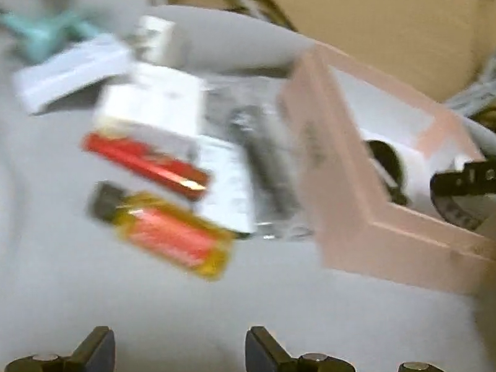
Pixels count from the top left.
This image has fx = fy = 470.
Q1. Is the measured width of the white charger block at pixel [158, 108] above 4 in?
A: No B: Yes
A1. A

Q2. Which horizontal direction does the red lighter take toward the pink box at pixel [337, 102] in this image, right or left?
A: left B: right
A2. B

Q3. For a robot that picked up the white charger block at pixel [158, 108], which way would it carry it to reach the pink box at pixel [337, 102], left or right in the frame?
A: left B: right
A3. B

